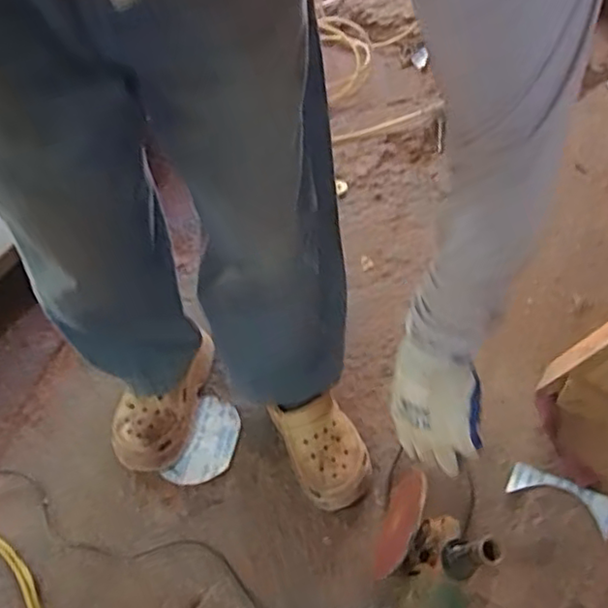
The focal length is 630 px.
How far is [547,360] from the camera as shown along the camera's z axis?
1.066 meters

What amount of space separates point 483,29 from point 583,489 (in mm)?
836

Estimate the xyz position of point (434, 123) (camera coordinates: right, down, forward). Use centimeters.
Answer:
(29.0, -39.4, 138.3)

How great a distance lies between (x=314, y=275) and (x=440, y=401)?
29.0 cm

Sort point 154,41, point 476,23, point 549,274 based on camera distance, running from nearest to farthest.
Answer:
1. point 476,23
2. point 154,41
3. point 549,274

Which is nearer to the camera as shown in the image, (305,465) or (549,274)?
(305,465)

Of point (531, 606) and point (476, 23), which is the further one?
point (531, 606)

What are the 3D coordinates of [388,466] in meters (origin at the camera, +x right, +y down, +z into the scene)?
(0.137, 0.261, 0.983)

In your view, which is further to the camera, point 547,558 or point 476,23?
point 547,558

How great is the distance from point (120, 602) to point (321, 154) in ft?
2.285

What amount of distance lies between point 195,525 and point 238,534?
0.224 ft

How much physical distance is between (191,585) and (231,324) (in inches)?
15.77

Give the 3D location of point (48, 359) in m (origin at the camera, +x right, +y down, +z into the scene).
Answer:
(-0.454, 0.104, 1.200)

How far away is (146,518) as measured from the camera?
99.4 cm

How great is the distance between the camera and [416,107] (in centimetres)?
143.9

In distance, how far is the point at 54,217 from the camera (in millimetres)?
682

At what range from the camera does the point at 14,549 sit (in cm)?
100.1

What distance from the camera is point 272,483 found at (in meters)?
1.000

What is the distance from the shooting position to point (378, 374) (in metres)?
1.069

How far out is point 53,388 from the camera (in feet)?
3.851

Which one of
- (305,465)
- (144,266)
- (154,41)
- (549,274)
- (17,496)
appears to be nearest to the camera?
(154,41)

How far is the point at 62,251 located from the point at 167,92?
21.2cm

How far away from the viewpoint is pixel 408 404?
1.842ft
